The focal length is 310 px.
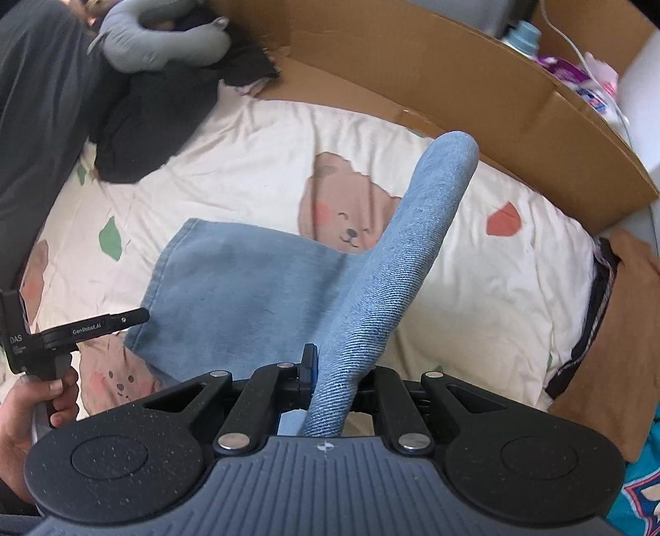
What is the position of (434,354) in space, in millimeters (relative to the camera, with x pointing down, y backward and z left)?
(102, -388, -141)

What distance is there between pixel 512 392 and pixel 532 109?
16.53 inches

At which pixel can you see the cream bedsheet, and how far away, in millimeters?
(474, 289), 407 millimeters

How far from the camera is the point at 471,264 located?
1.362ft

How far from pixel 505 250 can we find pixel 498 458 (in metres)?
0.45

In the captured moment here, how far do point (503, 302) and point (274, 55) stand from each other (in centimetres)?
67.6

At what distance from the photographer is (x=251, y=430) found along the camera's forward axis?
61mm

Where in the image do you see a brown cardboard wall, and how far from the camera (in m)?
[454, 83], 0.399 m

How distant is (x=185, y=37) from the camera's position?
379mm

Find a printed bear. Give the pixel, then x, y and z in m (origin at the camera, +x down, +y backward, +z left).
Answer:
(347, 215), at (-0.091, -0.433, -0.025)

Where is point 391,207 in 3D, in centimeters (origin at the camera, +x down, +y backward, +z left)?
(-10.3, -43.6, -9.0)

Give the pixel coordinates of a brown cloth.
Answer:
[615, 330]

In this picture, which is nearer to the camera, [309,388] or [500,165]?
[309,388]

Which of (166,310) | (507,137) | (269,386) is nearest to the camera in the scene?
(269,386)

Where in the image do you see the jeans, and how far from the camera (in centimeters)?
[248, 289], 35.5 centimeters

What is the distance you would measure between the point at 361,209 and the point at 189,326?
0.923ft

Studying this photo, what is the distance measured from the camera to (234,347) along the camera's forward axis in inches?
13.53

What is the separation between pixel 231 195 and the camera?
0.44 meters

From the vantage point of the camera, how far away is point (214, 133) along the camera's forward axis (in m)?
0.45

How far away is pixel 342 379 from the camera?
0.09m

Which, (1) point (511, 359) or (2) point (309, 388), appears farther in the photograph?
(1) point (511, 359)

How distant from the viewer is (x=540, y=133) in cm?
35.8
